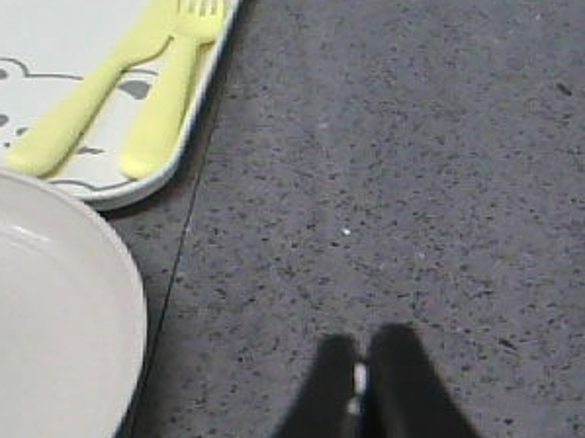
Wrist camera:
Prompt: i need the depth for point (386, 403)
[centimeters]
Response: 9.4 cm

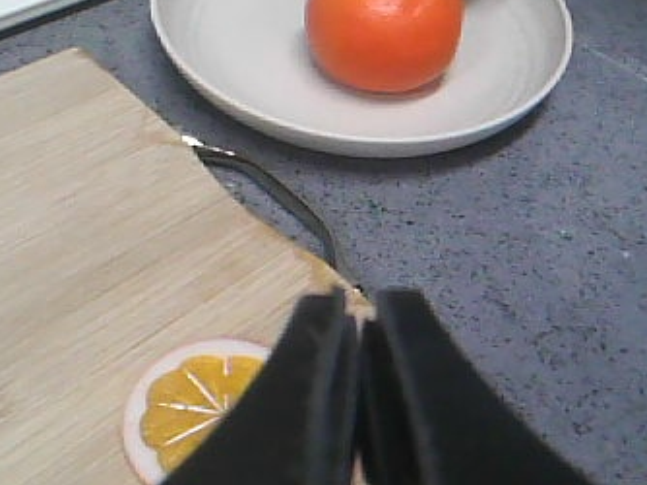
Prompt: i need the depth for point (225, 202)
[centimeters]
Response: 35.8 cm

